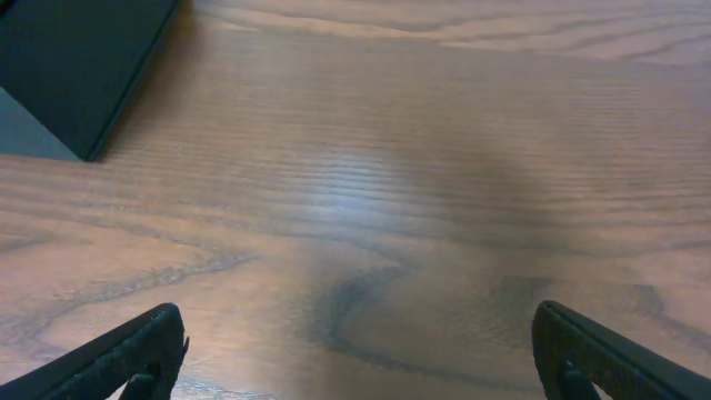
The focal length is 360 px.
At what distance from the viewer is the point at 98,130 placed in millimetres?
216

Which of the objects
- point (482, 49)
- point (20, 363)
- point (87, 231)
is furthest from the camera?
point (482, 49)

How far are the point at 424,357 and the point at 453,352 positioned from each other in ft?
0.047

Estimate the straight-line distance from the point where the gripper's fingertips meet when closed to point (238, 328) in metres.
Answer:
0.101

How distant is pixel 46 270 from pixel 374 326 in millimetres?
170

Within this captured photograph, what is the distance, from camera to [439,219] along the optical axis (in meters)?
0.207

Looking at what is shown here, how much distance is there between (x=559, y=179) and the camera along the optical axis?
0.736 ft

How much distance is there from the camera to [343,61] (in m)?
0.264

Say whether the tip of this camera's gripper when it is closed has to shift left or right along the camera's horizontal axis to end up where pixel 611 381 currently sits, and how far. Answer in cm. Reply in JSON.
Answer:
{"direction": "right", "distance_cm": 4.7}

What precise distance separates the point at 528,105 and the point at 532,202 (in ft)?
0.260

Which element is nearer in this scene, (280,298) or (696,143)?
(280,298)

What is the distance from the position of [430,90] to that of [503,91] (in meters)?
0.054

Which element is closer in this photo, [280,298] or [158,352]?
[158,352]

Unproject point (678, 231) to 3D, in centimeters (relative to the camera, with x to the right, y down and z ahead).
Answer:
(19.3, 2.0, 21.1)

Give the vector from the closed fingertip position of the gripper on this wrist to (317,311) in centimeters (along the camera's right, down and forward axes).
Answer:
(-1.7, 2.2, 8.5)

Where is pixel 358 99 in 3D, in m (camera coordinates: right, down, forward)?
(0.004, -0.068, 0.247)

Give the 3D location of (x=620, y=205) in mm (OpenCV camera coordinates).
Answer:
(164, 4, 218)

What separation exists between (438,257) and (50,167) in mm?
232

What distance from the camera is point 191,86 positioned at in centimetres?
24.6

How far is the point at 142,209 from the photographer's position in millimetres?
202

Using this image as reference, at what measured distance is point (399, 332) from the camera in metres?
0.177

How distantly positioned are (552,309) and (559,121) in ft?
0.666

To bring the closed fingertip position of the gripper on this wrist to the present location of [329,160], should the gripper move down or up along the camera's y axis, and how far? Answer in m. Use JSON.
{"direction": "up", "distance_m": 0.058}

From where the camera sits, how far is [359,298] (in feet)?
0.604

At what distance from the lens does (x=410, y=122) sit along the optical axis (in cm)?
24.0

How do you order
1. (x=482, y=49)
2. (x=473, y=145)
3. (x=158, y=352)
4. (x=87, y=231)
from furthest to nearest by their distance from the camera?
1. (x=482, y=49)
2. (x=473, y=145)
3. (x=87, y=231)
4. (x=158, y=352)
